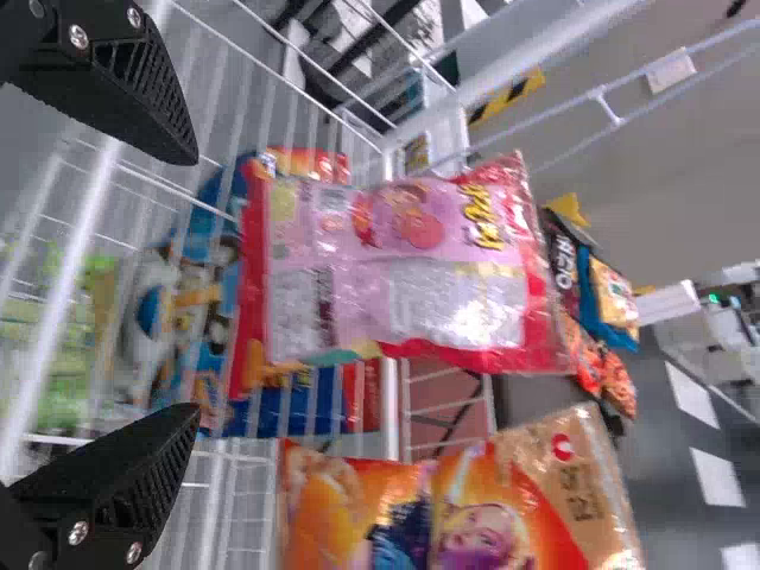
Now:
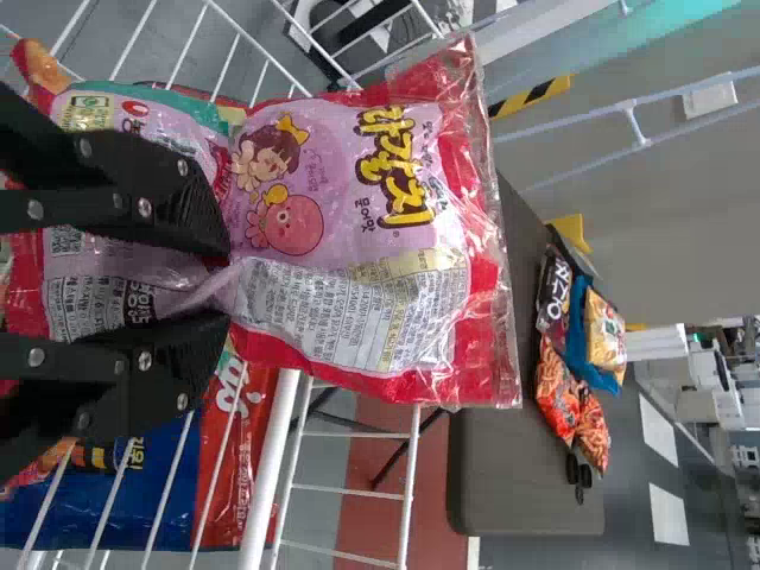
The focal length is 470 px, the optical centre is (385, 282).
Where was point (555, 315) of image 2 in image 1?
[565, 285]
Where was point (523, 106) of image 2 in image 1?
[505, 105]
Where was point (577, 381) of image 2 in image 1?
[595, 341]
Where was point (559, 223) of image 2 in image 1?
[556, 205]
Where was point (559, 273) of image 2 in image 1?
[562, 248]
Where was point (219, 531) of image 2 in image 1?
[363, 420]
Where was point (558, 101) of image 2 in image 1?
[535, 97]
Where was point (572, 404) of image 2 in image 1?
[594, 360]
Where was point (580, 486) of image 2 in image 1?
[613, 435]
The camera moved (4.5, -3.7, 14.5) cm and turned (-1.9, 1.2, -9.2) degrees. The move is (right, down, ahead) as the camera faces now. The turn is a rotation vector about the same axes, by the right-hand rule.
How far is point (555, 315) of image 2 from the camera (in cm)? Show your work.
Same point in image 1: (565, 285)
Lens distortion: small
Corrected for the turn = (565, 285) rotated by (1.9, -1.2, 9.2) degrees = (552, 297)
Parallax in y = 297 - 315 = -18 px
Pixels from centre = 297 - 282 = 15 px
Depth = (focal length * move down - pixels from centre * move ahead) / parallax = (470 * (-3.7) - 15 * 14.5) / (-18) = (-1739 - 217.5) / (-18) = -1956.5 / (-18) = 108.7 cm
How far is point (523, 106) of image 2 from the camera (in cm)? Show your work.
Same point in image 1: (505, 105)
Lens distortion: small
Corrected for the turn = (505, 105) rotated by (1.9, -1.2, 9.2) degrees = (524, 109)
Parallax in y = 109 - 106 = 3 px, too small to triangulate
Depth by eye: about 175.6 cm
